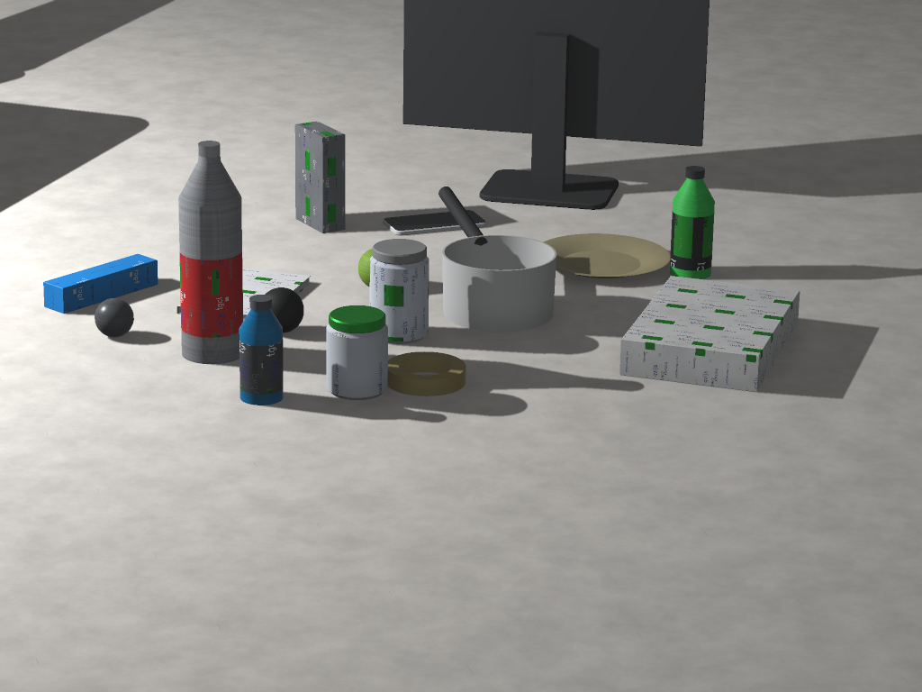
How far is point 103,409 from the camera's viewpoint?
3.632 metres

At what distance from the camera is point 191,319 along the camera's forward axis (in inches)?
149.08

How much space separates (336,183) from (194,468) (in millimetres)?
1015

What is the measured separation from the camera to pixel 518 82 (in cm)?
455.7

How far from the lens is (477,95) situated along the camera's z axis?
4.580 meters

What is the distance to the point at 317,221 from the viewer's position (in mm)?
4383

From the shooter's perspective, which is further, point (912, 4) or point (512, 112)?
point (912, 4)

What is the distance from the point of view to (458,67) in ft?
14.996

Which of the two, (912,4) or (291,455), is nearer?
(291,455)

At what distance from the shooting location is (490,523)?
10.810 feet

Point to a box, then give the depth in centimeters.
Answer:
[100,283], 403.0 centimeters

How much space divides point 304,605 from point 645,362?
2.841 ft

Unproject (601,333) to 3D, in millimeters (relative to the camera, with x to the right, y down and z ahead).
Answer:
(206, -18, 3945)

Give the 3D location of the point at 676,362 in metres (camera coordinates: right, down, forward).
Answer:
(0.301, 0.023, 3.752)

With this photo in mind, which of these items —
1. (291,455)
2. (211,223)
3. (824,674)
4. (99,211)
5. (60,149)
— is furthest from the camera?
(60,149)

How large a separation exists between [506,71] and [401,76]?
814mm

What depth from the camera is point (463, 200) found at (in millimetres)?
4559

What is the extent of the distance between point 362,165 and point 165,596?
1773 millimetres
